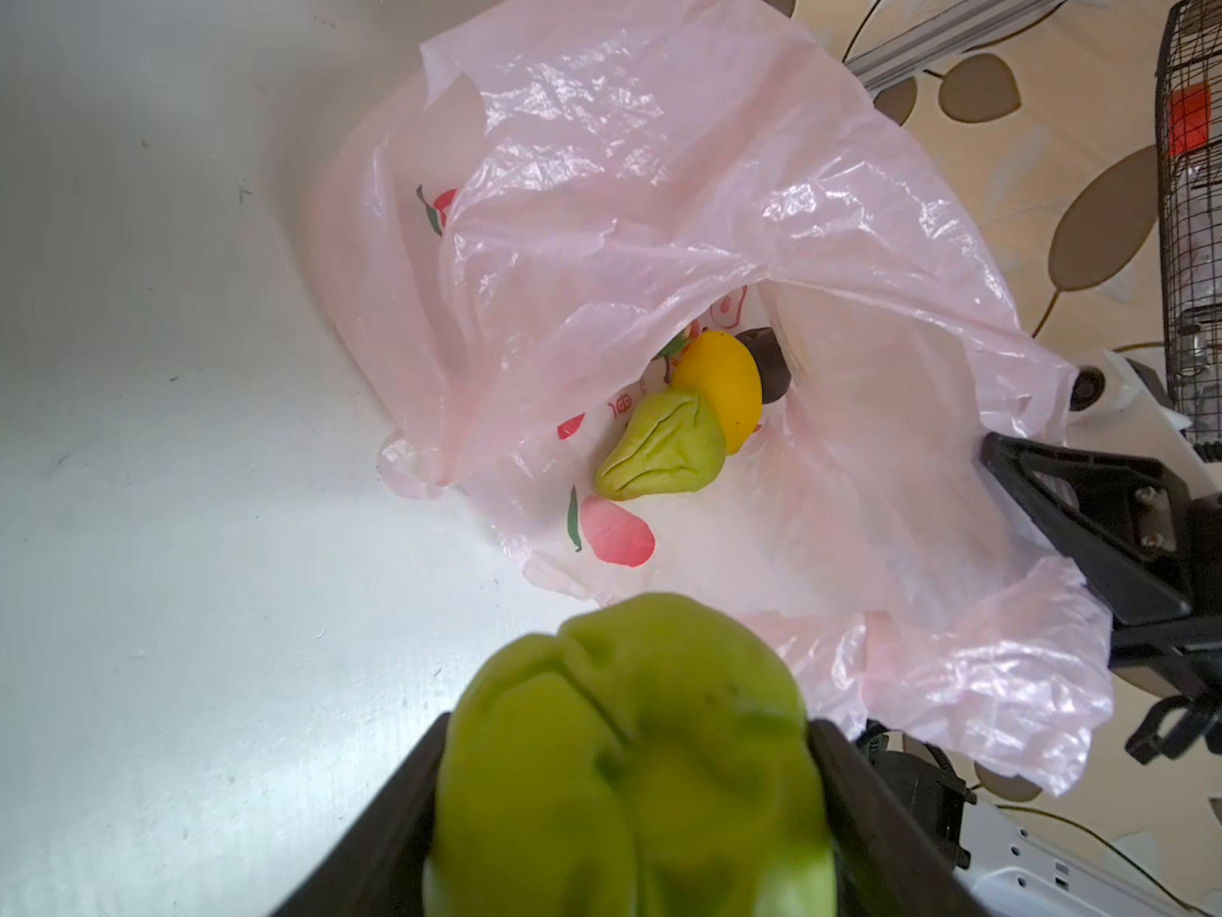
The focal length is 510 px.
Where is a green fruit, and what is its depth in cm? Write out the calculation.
Position in the image: (628, 778)
Edge pixels: (444, 755), (809, 755)
Apparent span = 809 - 444 = 365 px
True span ≈ 5.4 cm
Depth = focal length × true span / apparent span = 510 × 5.4 / 365 = 7.5 cm
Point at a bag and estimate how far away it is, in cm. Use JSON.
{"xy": [628, 173], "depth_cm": 16.1}
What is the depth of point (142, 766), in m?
0.17
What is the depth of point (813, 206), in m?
0.17
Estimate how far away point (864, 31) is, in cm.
64.0
